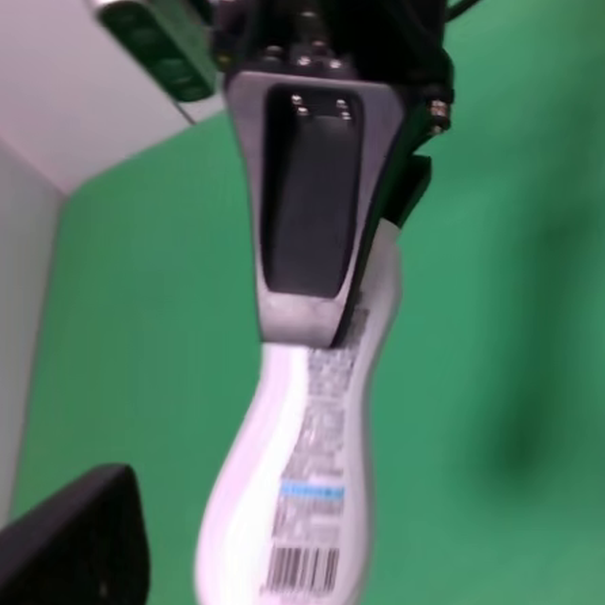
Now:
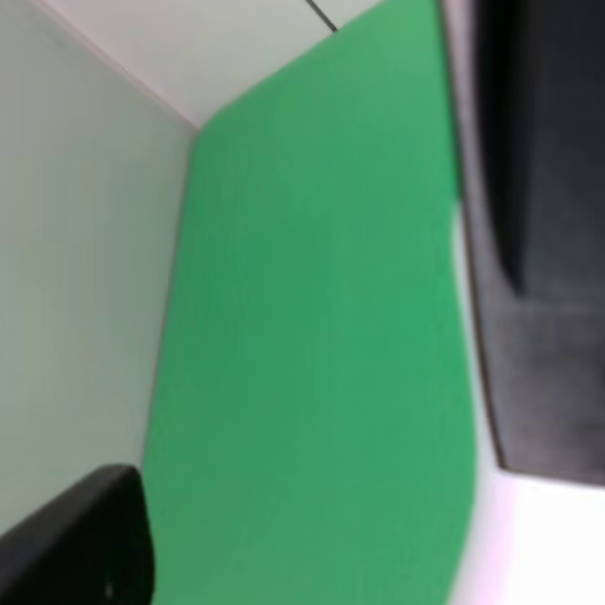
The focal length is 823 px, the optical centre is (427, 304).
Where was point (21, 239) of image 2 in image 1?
out of view
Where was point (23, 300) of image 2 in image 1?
out of view
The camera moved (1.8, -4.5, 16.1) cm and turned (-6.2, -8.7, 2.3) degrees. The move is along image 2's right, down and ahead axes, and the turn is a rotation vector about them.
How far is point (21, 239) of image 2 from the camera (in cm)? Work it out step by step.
In image 1: out of view, so can't triangulate
Depth by eye ≈ 59.9 cm
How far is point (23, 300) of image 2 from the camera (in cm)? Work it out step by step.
In image 1: out of view, so can't triangulate
Depth by eye ≈ 58.6 cm
